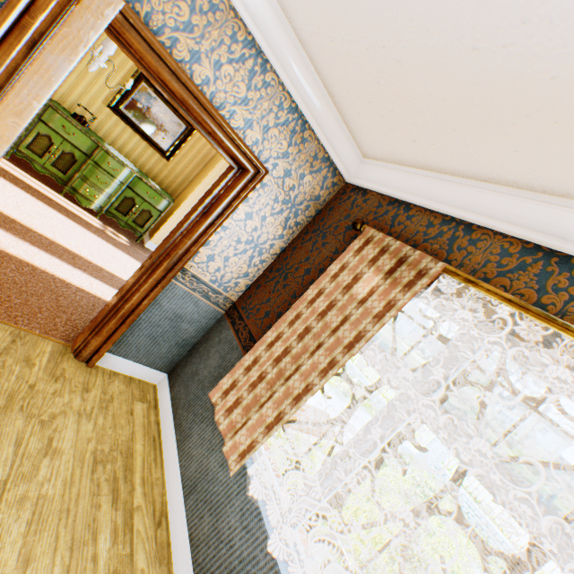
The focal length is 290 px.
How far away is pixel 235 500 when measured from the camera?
1885mm

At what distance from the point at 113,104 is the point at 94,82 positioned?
16.4 inches

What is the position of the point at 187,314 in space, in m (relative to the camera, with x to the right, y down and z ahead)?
(-1.01, 0.28, 2.93)

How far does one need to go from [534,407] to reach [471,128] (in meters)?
1.53

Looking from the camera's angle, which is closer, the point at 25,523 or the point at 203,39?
the point at 25,523

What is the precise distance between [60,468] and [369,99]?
3.24 m

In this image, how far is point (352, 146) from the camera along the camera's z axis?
2.68 meters

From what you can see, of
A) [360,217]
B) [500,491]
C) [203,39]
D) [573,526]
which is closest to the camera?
[500,491]

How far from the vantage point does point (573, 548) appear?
106 cm

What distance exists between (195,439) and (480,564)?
10576mm

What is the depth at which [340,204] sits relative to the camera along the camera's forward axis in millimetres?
2840

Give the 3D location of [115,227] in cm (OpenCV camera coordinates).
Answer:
(-360, -125, 601)

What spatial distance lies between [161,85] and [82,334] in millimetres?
2270

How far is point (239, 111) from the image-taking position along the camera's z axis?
2.26 meters

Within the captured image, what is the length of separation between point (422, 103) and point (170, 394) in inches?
126

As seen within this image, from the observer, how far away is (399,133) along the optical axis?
206 centimetres

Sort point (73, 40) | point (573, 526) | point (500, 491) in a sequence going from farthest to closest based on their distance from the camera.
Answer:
point (573, 526) > point (500, 491) > point (73, 40)

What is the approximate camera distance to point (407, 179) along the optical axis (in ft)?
7.63

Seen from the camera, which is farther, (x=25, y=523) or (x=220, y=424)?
(x=220, y=424)

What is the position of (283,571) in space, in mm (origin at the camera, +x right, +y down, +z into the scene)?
(-17, 1514, 1526)

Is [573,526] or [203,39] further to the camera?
[573,526]

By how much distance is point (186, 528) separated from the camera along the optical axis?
2.00m

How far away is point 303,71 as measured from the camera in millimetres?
2234
